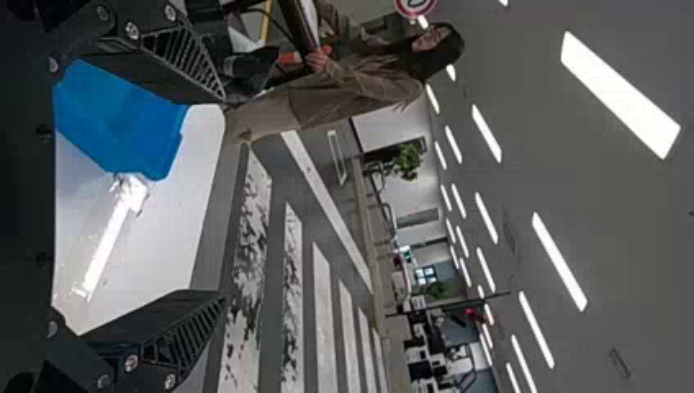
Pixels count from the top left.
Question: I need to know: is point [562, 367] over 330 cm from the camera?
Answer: yes

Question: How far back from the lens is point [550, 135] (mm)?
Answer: 3710 mm

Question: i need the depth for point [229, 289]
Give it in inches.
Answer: 82.9 in

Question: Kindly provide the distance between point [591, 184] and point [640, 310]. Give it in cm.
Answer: 109.2 cm

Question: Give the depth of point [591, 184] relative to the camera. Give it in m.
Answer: 3.134 m

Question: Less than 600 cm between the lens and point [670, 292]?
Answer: yes

